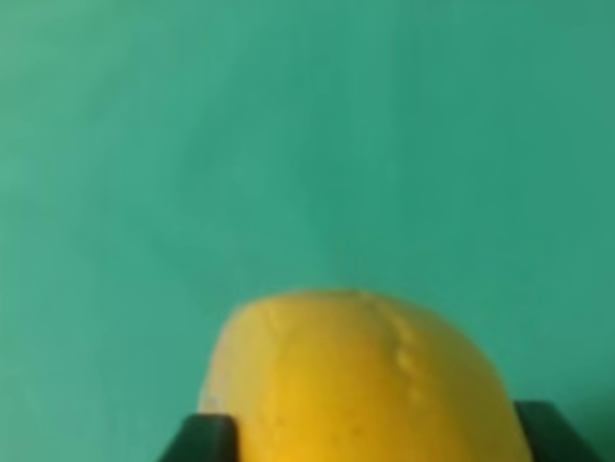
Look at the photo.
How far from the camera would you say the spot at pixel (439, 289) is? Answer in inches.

Around 10.4 inches

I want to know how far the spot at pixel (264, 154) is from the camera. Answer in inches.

Around 11.5 inches

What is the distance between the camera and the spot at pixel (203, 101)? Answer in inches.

Around 12.0 inches

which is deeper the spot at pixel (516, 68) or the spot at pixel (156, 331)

The spot at pixel (156, 331)

